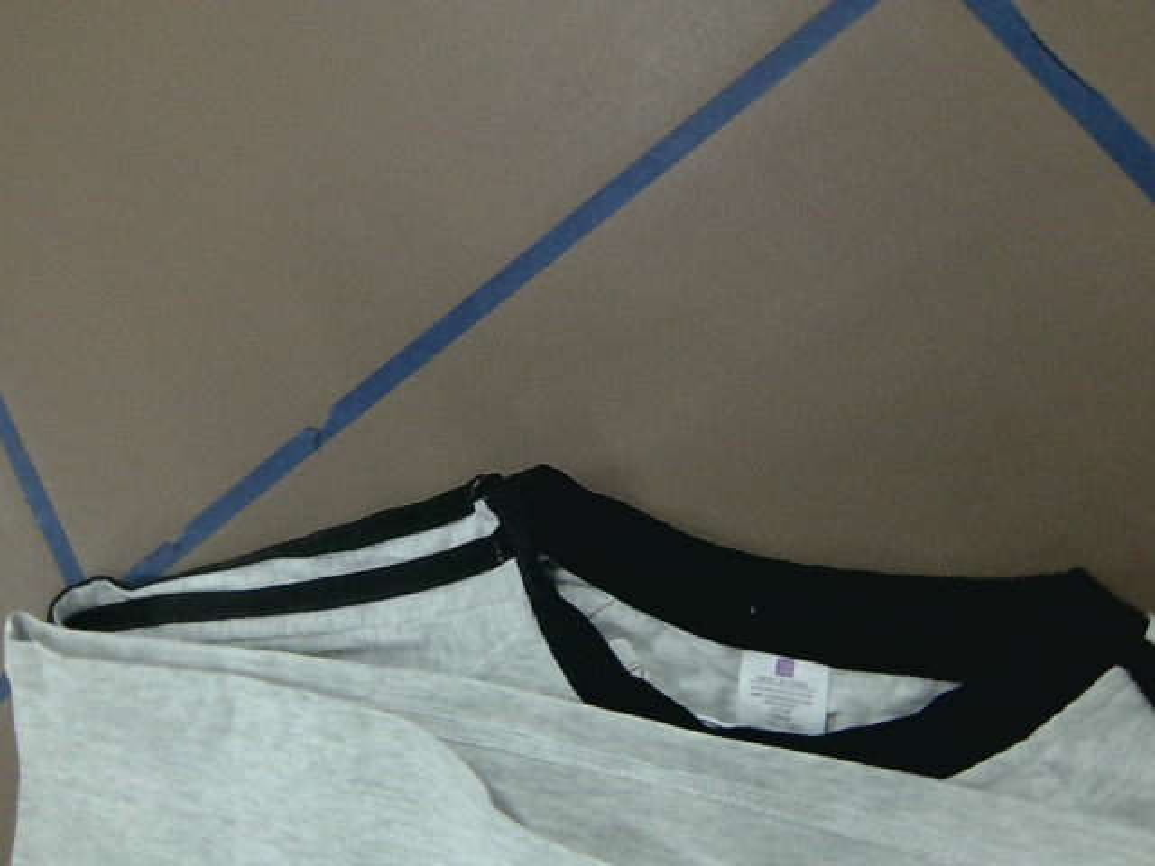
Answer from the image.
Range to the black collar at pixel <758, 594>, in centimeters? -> 26 cm
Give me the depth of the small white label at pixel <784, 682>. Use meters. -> 0.25 m
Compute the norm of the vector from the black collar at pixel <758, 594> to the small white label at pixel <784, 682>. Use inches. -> 1 in
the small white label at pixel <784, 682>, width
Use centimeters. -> 3 cm
